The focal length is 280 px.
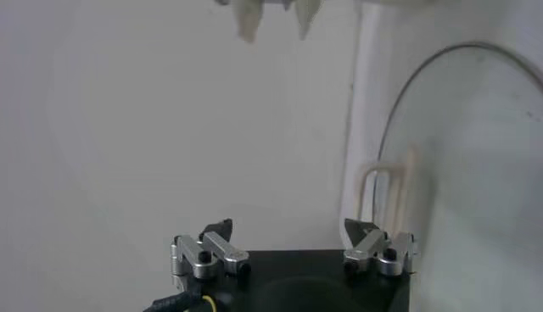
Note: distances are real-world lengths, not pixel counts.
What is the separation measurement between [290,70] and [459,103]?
0.422 m

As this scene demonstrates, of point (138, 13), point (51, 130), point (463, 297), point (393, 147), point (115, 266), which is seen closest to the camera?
point (463, 297)

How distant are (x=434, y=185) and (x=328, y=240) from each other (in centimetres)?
45.3

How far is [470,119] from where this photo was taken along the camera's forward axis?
21.1 centimetres

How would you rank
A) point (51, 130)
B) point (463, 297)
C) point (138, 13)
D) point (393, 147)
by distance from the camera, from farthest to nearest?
1. point (51, 130)
2. point (138, 13)
3. point (393, 147)
4. point (463, 297)

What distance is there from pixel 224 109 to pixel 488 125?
513 millimetres

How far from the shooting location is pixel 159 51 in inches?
23.73

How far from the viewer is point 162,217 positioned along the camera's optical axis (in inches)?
26.87

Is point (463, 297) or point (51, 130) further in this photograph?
point (51, 130)

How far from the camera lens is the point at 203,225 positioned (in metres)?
0.681

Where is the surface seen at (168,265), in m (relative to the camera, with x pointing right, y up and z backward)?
(-0.270, -0.273, -0.708)

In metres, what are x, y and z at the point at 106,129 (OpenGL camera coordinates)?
(-0.389, 0.068, -0.642)

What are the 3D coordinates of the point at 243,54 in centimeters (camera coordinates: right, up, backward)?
(-6.7, 22.5, -60.2)

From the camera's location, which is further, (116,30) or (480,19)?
(116,30)

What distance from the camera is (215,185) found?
2.165 feet

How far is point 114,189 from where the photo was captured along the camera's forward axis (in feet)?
2.213

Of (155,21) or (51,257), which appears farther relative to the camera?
(51,257)

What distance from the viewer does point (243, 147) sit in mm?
640

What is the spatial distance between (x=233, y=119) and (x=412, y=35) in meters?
0.401

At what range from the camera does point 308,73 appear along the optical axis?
0.603 m

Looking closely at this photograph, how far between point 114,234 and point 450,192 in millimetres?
742

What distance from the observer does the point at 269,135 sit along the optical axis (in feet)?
2.073

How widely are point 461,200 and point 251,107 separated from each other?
0.476 meters
